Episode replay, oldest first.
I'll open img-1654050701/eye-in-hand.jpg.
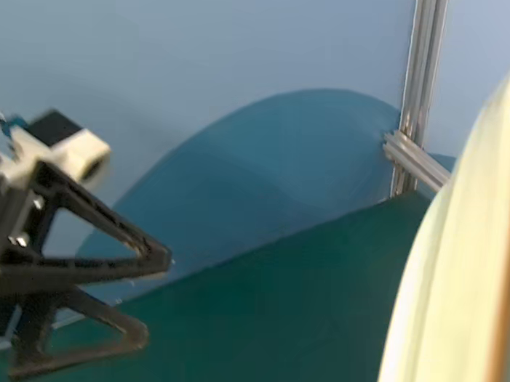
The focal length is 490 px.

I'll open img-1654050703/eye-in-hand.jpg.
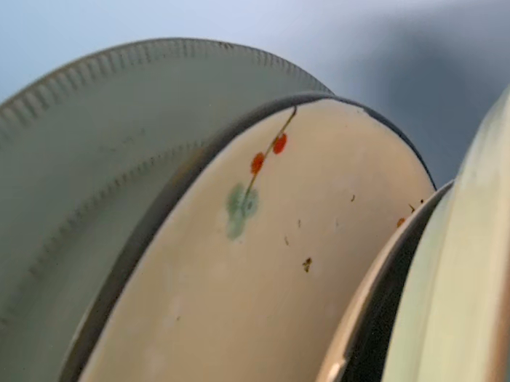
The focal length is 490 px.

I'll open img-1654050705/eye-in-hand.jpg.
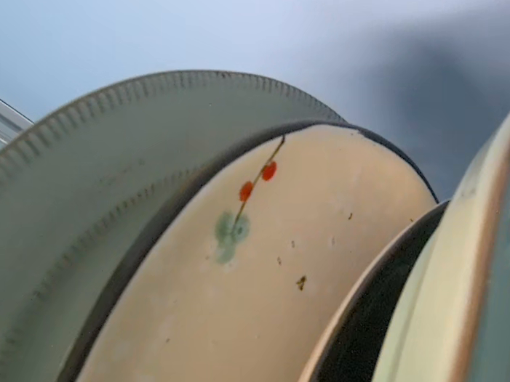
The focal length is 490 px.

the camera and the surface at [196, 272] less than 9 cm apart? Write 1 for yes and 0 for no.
0
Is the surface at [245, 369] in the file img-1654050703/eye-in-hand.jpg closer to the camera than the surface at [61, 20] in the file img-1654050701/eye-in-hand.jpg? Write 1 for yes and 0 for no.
1
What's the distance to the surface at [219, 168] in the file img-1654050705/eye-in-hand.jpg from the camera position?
13.0 cm
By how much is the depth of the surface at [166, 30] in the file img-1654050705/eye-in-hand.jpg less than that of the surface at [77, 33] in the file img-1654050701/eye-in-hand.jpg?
16.6 cm
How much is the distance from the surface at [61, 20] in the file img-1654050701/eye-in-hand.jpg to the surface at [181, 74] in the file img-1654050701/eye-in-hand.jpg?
12.8 cm
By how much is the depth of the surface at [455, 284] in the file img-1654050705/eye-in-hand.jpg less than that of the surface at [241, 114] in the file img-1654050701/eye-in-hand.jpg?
60.9 cm
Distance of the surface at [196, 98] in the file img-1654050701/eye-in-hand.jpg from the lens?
65.0 cm
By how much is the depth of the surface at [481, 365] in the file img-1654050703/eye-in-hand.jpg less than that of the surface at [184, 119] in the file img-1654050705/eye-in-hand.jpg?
9.8 cm
